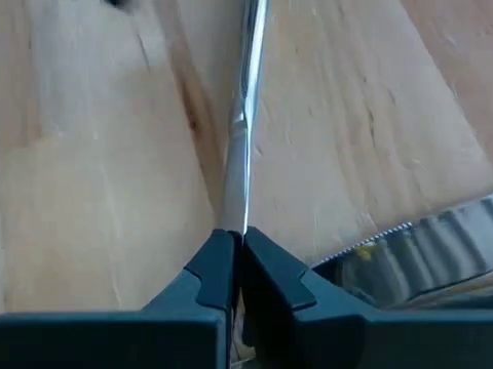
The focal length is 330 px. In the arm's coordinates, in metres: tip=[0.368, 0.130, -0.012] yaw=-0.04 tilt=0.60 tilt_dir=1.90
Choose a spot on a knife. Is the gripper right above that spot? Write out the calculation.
Knife: at (236, 205)
Spot straight below the gripper: (238, 241)
Offset right in the picture ≈ 0.000 m
Offset up in the picture ≈ 0.012 m
Picture right, in the arm's axes = (cos(yaw), sin(yaw)) = (cos(-0.04), sin(-0.04)) = (0.999, -0.040)
Picture up, in the arm's axes = (-sin(yaw), cos(yaw)) = (0.040, 0.999)
Move = offset right × picture right + offset up × picture up = 0.000 × (0.999, -0.040) + 0.012 × (0.040, 0.999) = (0.000, 0.012) m
Goal = tip + move = (0.368, 0.130) + (0.000, 0.012) = (0.368, 0.142) m
Length of the move = √(0.000² + 0.012²) = 0.012 m
Lined up (within 0.02 m)? 0.012 < 0.02, so yes
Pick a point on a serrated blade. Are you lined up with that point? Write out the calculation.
Serrated blade: at (453, 241)
Spot straight below the gripper: (238, 241)
Offset right in the picture ≈ 0.062 m
Offset up in the picture ≈ -0.001 m
Picture right, in the arm's axes = (cos(yaw), sin(yaw)) = (cos(-0.04), sin(-0.04)) = (0.999, -0.040)
Picture up, in the arm's axes = (-sin(yaw), cos(yaw)) = (0.040, 0.999)
Move = offset right × picture right + offset up × picture up = 0.062 × (0.999, -0.040) + (-0.001) × (0.040, 0.999) = (0.062, -0.003) m
Goal = tip + move = (0.368, 0.130) + (0.062, -0.003) = (0.430, 0.127) m
Length of the move = √(0.062² + (-0.003)²) = 0.062 m
Lined up (within 0.02 m)? 0.062 ≥ 0.02, so no
